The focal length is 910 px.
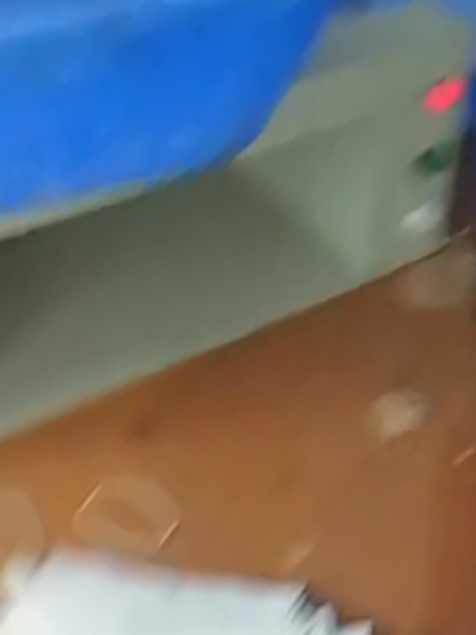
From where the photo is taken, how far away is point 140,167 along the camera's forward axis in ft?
2.111

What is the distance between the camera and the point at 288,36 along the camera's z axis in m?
0.565

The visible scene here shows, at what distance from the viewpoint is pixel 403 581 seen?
745mm

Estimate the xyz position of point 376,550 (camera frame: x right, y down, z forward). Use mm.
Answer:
(118, 199, 759)

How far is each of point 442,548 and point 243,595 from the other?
17.9cm

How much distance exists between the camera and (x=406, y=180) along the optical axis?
0.957m

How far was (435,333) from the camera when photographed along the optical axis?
1.011m

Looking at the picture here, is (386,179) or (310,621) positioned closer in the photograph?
(310,621)

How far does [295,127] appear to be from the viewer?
92.0 cm

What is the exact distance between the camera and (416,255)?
105.0 cm

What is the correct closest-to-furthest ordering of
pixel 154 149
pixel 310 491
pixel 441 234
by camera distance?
1. pixel 154 149
2. pixel 310 491
3. pixel 441 234

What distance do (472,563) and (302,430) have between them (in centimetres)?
18.6

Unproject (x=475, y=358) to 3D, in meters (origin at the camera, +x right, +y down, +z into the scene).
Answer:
(0.271, 0.047, 1.019)

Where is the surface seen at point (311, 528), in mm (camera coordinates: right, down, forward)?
(64, 181, 770)

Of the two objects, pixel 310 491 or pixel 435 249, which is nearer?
pixel 310 491

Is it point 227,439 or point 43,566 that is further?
point 227,439

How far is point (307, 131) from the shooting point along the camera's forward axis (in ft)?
3.012

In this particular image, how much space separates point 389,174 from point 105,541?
0.471 m

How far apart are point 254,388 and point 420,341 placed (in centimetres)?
25.1

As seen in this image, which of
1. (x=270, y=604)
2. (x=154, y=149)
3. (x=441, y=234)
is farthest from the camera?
(x=441, y=234)

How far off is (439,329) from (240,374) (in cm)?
28.6

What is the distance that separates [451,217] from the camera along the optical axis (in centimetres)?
102.8

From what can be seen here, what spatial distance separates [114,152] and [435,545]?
16.49 inches
